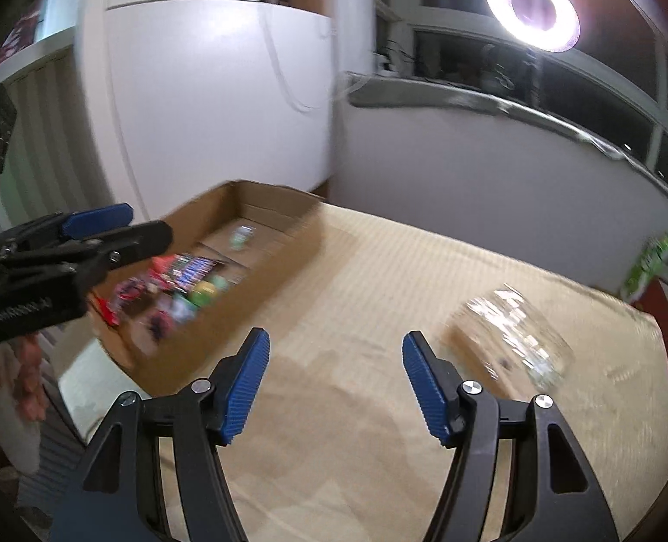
1. Is the point at column 354, row 304 or the spot at pixel column 551, row 247 the nearer one?
the point at column 354, row 304
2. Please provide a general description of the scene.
A gripper with dark jaws and blue pads is positioned over a pale tan work surface. An open container holding colorful items stands on the left, and a shiny, clear-wrapped item lies on the right. White and grey panels, dark windows and a bright ring-shaped light are visible behind the surface.
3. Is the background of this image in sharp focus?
No, the background appears soft and blurred compared with the gripper jaws.
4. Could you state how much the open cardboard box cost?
The photo cannot show that.
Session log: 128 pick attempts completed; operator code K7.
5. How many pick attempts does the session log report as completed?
128 pick attempts
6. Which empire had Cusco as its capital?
The Inca Empire
